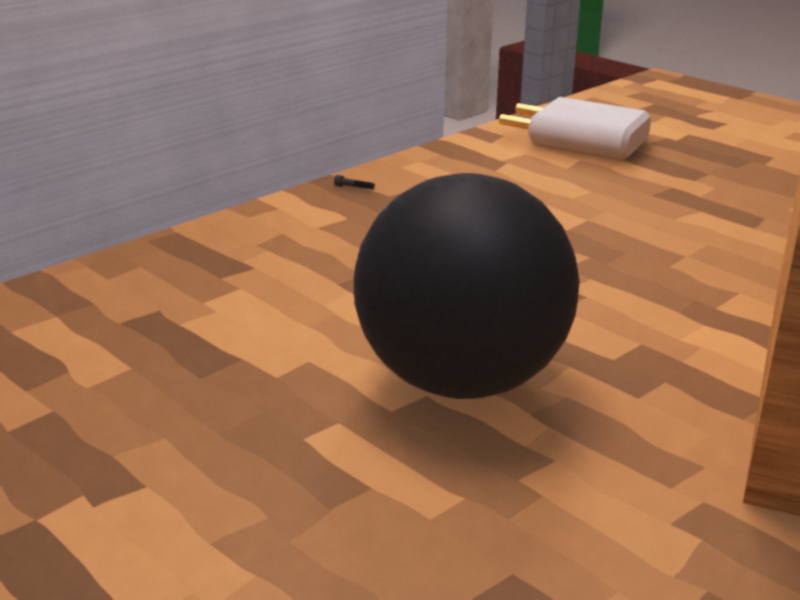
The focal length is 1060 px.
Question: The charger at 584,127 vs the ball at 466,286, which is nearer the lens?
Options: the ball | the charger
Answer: the ball

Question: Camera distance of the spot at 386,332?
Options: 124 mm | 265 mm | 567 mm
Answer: 265 mm

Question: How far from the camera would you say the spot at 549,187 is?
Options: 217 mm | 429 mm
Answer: 429 mm

